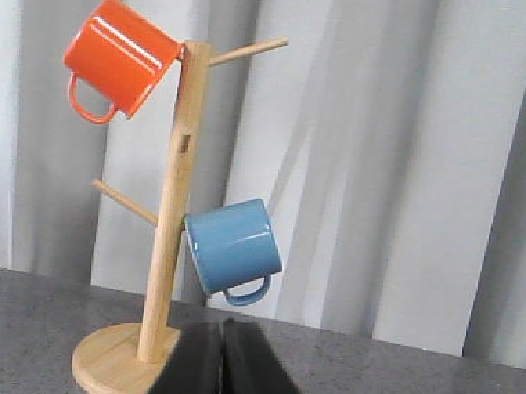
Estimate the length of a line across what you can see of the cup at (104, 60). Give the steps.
Physical size: about 6.6 cm
Endpoints: (75, 38), (148, 92)
Size in pixels = sqrt((148 - 75)^2 + (92 - 38)^2) = 91 px
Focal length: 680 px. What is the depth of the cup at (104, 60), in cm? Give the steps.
Distance = focal length * physical size / size in pixels = 680 * 6.6 / 91 = 49.3 cm
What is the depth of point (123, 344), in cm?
62.3
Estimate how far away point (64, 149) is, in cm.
75.0
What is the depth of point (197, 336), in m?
0.11
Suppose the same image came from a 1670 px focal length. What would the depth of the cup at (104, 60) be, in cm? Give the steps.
Distance = focal length * physical size / size in pixels = 1670 * 6.6 / 91 = 121.1 cm
